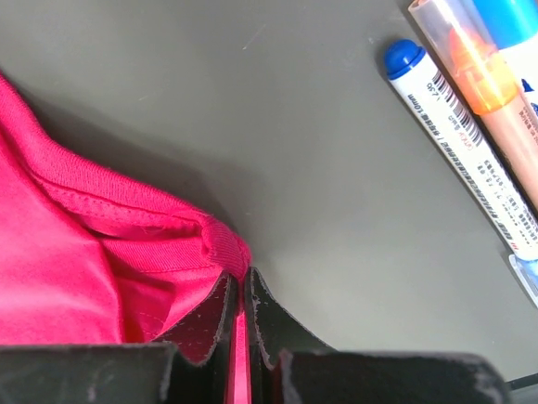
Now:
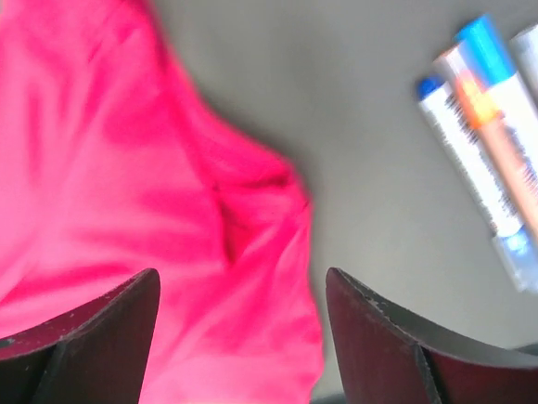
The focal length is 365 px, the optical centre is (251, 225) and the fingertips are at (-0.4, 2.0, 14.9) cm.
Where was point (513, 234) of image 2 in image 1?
out of view
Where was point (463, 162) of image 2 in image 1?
[465, 167]
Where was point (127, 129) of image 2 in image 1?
out of view
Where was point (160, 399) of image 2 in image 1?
out of view
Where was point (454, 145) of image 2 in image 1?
[450, 145]
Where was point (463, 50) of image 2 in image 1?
out of view
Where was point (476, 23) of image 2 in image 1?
out of view
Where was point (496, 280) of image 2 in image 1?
[514, 306]
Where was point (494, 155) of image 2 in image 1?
[512, 154]
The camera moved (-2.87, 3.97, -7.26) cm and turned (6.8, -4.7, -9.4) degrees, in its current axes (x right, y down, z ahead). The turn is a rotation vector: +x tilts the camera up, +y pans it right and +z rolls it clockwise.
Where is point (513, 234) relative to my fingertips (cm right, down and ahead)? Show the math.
Match in image 1: out of view, so can't triangulate
Estimated depth ≈ 19.2 cm
Right of the camera ≈ 14.0 cm
Down from the camera ≈ 0.5 cm
From the fingertips = (right, down, depth) − fingertips = (14.0, 0.5, 19.2) − (-0.4, 2.0, 14.9) = (14.4, -1.5, 4.3) cm
Would the fingertips close on that exact spot? no
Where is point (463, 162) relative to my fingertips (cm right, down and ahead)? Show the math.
Match in image 1: (465, 167)
Lens distortion: small
With the camera's turn undone = (465, 167) rotated by (-6.8, 4.7, 9.4) degrees = (509, 248)
Disparity in y = 248 − 162 = 86 px
Pixels from centre = 248 − 225 = 23 px
Depth = (focal length × move down − pixels from centre × move ahead) ÷ disparity = (365 × 3.97 − 23 × (-7.26)) ÷ 86 = (1449.05 − (-166.98)) ÷ 86 = 1616.03 ÷ 86 = 18.8 cm
Right of the camera ≈ 11.1 cm
Down from the camera ≈ -3.3 cm
From the fingertips = (right, down, depth) − fingertips = (11.1, -3.3, 18.8) − (-0.4, 2.0, 14.9) = (11.5, -5.3, 3.9) cm
Would the fingertips close on that exact spot? no
